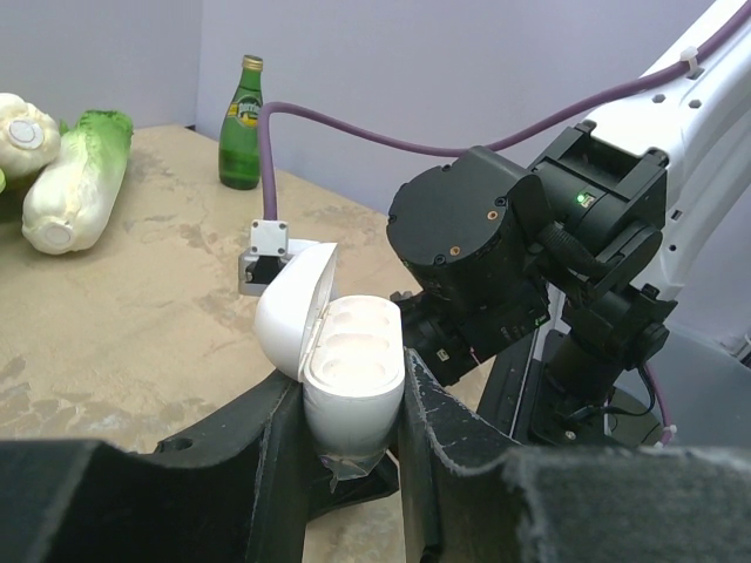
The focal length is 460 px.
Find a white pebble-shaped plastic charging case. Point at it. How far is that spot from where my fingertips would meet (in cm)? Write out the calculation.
Where the fingertips would meet: pixel (357, 360), depth ≈ 14.8 cm
White pebble-shaped plastic charging case: pixel (340, 346), depth ≈ 11.4 cm
Forward = object depth - fingertip depth = 11.4 - 14.8 = -3.4 cm
Right of the fingertips ≈ -0.2 cm
Down from the fingertips ≈ -0.9 cm
Straight-line distance = √(forward² + right² + down²) = √((-3.4)² + (-0.2)² + (-0.9)²) = 3.5 cm
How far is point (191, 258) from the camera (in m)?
0.519
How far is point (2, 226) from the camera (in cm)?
47.2
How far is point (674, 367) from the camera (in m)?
0.591
